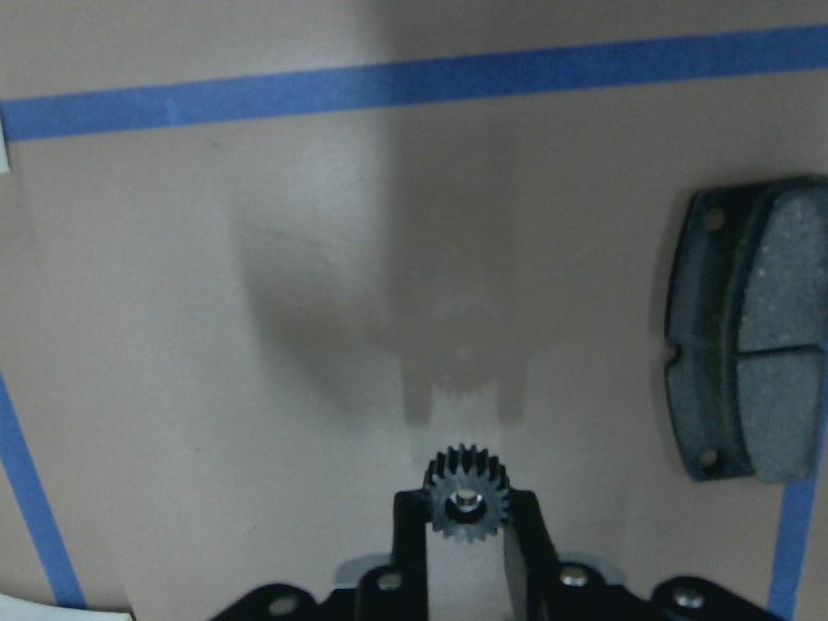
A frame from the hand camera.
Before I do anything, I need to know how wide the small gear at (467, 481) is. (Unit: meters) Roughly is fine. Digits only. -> 0.02
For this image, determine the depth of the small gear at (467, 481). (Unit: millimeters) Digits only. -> 147
